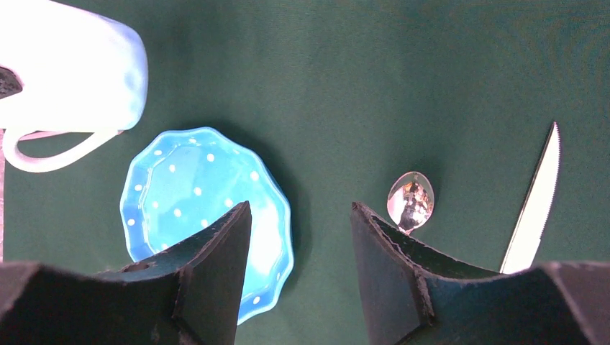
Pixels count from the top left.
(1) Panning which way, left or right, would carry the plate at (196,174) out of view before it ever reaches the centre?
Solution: Right
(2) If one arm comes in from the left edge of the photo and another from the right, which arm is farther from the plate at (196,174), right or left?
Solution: Right
